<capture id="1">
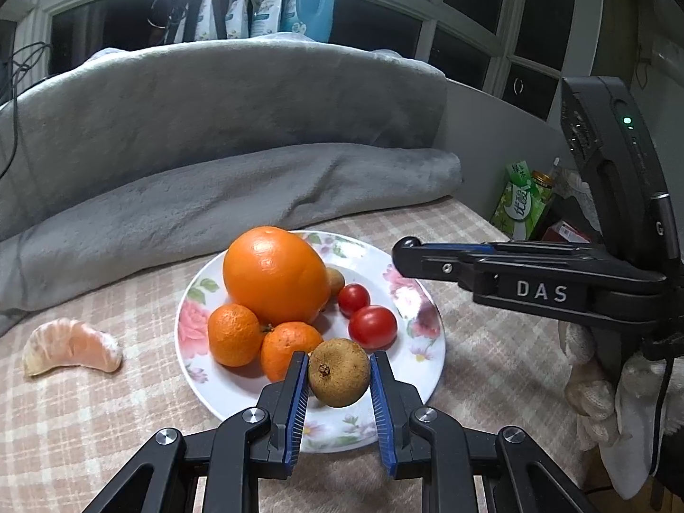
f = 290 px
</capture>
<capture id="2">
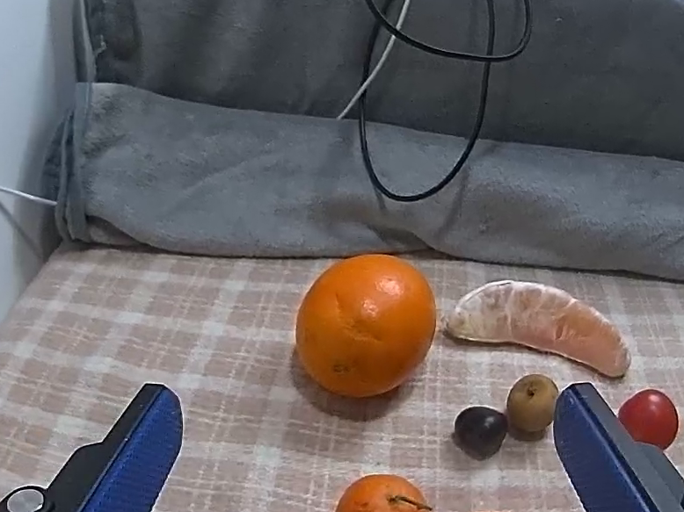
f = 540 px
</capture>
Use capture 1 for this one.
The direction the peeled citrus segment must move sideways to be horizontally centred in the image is right.
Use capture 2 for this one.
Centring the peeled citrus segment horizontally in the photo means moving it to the left.
